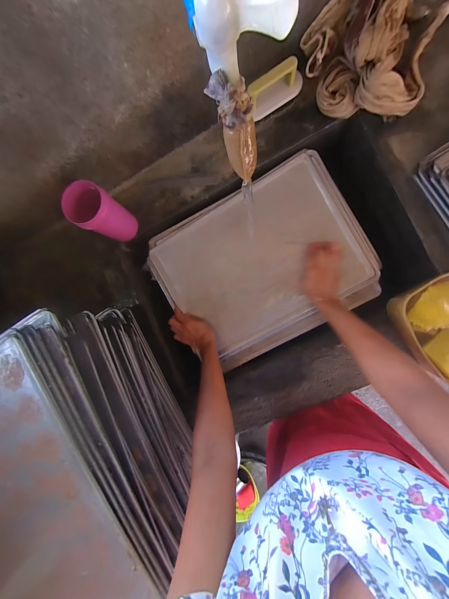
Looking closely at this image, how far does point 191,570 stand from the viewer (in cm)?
21.0

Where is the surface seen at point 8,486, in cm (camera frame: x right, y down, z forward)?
(-31.9, 27.7, 31.4)

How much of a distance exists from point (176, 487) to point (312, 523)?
300mm

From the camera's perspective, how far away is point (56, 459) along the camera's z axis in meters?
0.293

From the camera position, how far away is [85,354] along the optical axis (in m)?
0.328

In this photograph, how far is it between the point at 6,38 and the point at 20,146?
0.155 meters

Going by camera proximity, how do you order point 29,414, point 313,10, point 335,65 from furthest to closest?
point 335,65 > point 313,10 > point 29,414

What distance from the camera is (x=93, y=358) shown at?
13.19 inches

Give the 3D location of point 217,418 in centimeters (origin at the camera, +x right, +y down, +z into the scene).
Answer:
(-1.3, 21.2, 37.8)

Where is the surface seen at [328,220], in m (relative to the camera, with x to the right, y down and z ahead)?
(0.243, -0.185, 0.498)

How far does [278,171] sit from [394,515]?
1.911 ft

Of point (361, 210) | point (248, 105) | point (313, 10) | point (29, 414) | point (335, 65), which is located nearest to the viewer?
point (248, 105)

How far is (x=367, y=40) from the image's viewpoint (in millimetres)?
350

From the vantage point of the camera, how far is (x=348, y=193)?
0.601 meters

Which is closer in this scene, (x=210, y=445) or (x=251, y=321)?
(x=210, y=445)

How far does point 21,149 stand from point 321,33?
0.583 m

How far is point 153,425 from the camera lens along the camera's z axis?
0.417 metres

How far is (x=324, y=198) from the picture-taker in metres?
0.498

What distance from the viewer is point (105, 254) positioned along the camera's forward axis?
0.554 m

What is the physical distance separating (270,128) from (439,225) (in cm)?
42.5

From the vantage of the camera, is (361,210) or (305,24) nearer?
(305,24)

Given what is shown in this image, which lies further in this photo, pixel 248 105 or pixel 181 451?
pixel 181 451

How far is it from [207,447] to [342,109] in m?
0.689
